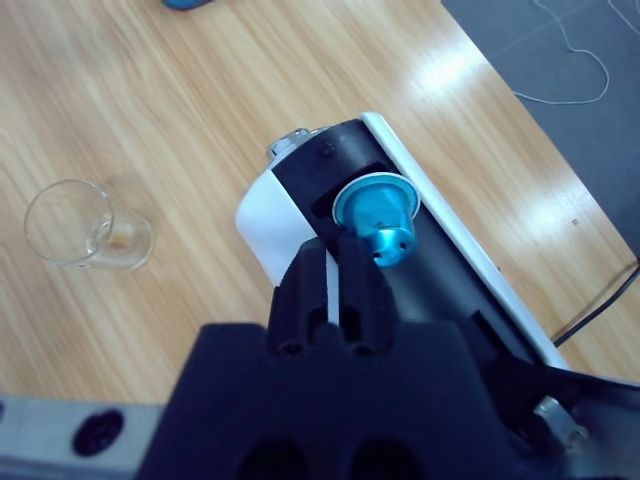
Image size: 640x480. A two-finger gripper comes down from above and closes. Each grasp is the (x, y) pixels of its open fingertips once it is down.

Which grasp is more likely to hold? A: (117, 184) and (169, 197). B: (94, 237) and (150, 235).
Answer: B

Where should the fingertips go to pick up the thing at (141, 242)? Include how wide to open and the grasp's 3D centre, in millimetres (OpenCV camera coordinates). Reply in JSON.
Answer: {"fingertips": [[103, 222], [138, 208]], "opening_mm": 32, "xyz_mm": [-190, -36, 271]}

